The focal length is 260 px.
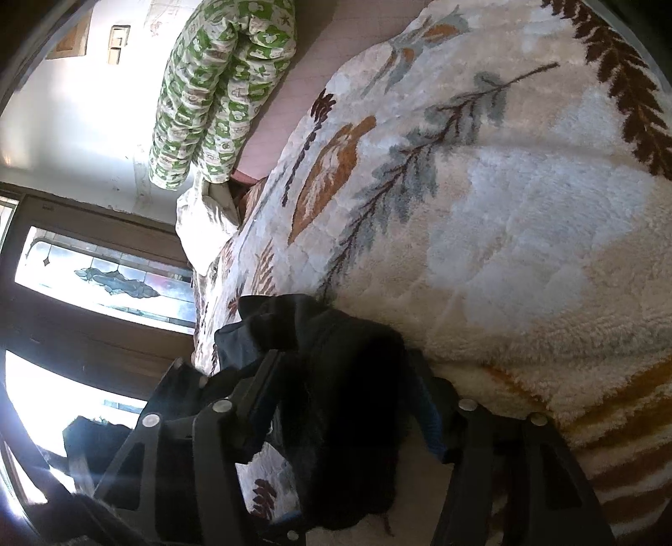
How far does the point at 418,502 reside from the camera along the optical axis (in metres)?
0.085

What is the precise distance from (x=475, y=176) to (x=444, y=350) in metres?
0.083

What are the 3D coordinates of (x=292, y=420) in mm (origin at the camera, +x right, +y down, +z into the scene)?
(-26, 68, 120)

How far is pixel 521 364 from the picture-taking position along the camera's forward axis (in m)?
0.073

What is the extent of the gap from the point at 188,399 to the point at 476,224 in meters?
0.197

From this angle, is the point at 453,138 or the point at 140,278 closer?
the point at 453,138

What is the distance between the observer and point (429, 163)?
131 millimetres

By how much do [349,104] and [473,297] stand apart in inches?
11.63

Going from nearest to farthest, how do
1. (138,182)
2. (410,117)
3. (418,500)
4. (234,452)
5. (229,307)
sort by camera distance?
(234,452) < (418,500) < (410,117) < (229,307) < (138,182)

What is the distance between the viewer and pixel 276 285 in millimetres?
296

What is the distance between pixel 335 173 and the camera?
0.234 meters

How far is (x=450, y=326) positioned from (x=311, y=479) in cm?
9.8

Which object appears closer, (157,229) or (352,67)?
(352,67)

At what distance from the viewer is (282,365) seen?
10.5cm

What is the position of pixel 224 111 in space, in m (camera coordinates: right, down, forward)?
(-0.206, -0.309, 0.336)

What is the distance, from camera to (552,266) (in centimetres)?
6.9

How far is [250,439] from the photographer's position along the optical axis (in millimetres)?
68
